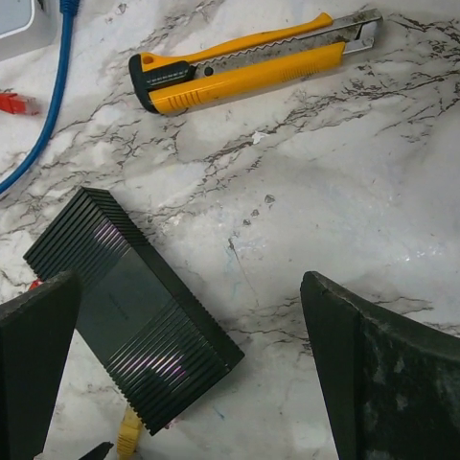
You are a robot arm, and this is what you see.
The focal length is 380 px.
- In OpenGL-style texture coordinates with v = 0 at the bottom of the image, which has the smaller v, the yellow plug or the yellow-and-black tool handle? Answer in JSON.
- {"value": "the yellow plug"}
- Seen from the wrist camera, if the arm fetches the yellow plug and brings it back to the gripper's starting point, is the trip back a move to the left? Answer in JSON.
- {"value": "no"}
